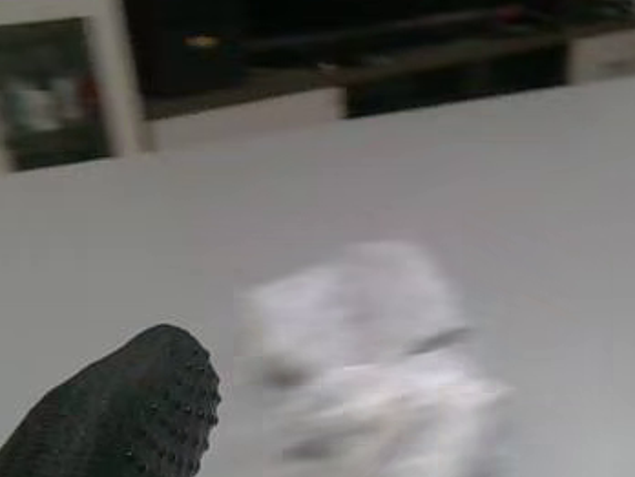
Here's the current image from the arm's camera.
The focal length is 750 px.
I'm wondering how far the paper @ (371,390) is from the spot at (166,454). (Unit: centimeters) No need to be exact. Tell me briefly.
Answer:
Roughly 22cm in a straight line.
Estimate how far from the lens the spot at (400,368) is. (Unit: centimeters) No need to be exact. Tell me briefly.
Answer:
The spot at (400,368) sits about 31cm away.
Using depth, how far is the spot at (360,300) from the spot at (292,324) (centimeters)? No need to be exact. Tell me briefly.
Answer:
approx 3cm
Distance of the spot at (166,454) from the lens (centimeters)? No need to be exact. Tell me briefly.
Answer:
It's roughly 8cm from the lens.
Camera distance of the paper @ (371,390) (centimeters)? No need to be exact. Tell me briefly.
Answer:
Close to 30cm.
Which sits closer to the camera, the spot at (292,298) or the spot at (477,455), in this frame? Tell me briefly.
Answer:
The spot at (477,455) is closest.
